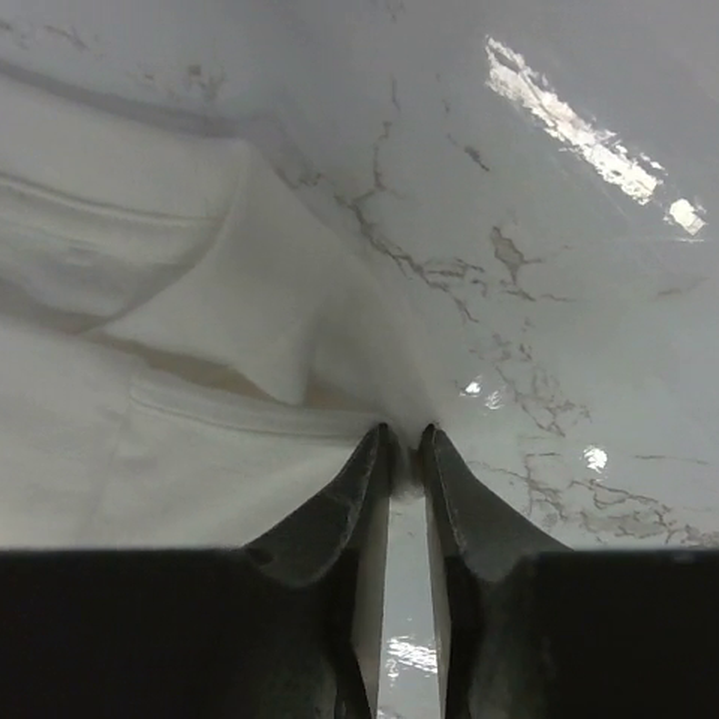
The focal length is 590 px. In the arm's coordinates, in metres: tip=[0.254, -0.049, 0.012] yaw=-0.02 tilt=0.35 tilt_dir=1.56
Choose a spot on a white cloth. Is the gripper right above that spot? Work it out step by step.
White cloth: at (108, 243)
Where the gripper would land: (406, 436)
Error right in the picture ≈ -0.063 m
Error up in the picture ≈ 0.052 m
Picture right, in the arm's axes = (cos(yaw), sin(yaw)) = (cos(-0.02), sin(-0.02)) = (1.000, -0.020)
Picture up, in the arm's axes = (-sin(yaw), cos(yaw)) = (0.020, 1.000)
Move = error right * picture right + error up * picture up = -0.063 * (1.000, -0.020) + 0.052 * (0.020, 1.000) = (-0.062, 0.053) m
New position = tip + move = (0.254, -0.049) + (-0.062, 0.053) = (0.192, 0.004) m
Length of the move = sqrt((-0.062)^2 + 0.053^2) = 0.082 m
Lined up (within 0.02 m)? 0.082 >= 0.02, so no
